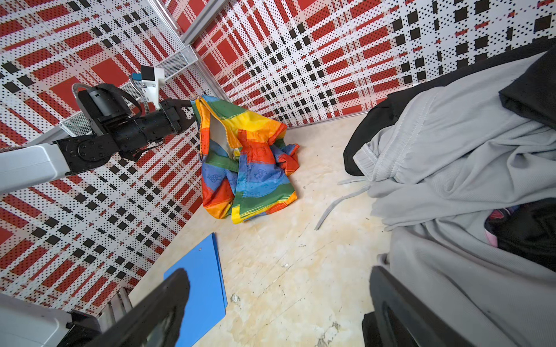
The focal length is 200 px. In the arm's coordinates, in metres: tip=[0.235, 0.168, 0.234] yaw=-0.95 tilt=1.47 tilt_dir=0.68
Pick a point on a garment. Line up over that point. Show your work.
Garment: pixel (464, 159)
Spot straight below the gripper: below the picture
Offset right in the picture ≈ 0.174 m
Offset up in the picture ≈ 0.139 m
Picture right, in the arm's axes = (cos(yaw), sin(yaw)) = (cos(-0.95), sin(-0.95)) = (0.582, -0.813)
Picture up, in the arm's axes = (-sin(yaw), cos(yaw)) = (0.813, 0.582)
Move = offset right × picture right + offset up × picture up = 0.174 × (0.582, -0.813) + 0.139 × (0.813, 0.582) = (0.214, -0.061) m
Target = tip + move = (0.235, 0.168) + (0.214, -0.061) = (0.449, 0.107) m
Distance to move = √(0.214² + (-0.061)²) = 0.223 m
Lined up before the move (within 0.02 m)? 0.223 ≥ 0.02, so no
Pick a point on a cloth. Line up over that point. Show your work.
Cloth: pixel (248, 188)
Spot straight below the gripper: below the picture
Offset right in the picture ≈ -0.186 m
Offset up in the picture ≈ 0.355 m
Picture right, in the arm's axes = (cos(yaw), sin(yaw)) = (cos(-0.95), sin(-0.95)) = (0.582, -0.813)
Picture up, in the arm's axes = (-sin(yaw), cos(yaw)) = (0.813, 0.582)
Move = offset right × picture right + offset up × picture up = -0.186 × (0.582, -0.813) + 0.355 × (0.813, 0.582) = (0.180, 0.358) m
Target = tip + move = (0.235, 0.168) + (0.180, 0.358) = (0.415, 0.526) m
Distance to move = √(0.180² + 0.358²) = 0.401 m
Lined up before the move (within 0.02 m)? 0.401 ≥ 0.02, so no
